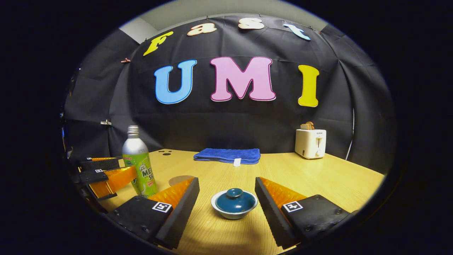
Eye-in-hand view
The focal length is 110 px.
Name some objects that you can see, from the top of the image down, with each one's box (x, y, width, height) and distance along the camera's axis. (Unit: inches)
1. pink letter: [210, 57, 66, 44]; 22.1 in
2. blue letter: [154, 60, 43, 44]; 25.2 in
3. yellow letter: [298, 65, 21, 42]; 19.2 in
4. white toaster: [295, 129, 31, 30]; 18.4 in
5. blue towel: [194, 148, 66, 16]; 22.0 in
6. round brown coaster: [168, 175, 26, 11]; 12.4 in
7. teal lidded bowl: [211, 188, 47, 32]; 5.5 in

